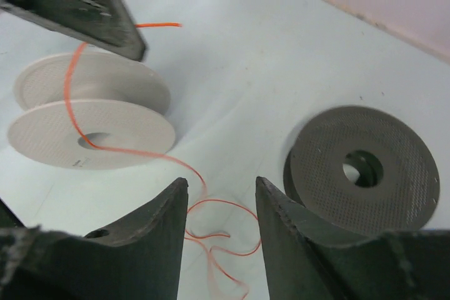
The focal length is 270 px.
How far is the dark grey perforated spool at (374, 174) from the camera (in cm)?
34.8
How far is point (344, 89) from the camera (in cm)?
49.5
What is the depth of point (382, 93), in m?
0.49
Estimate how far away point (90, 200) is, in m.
0.43
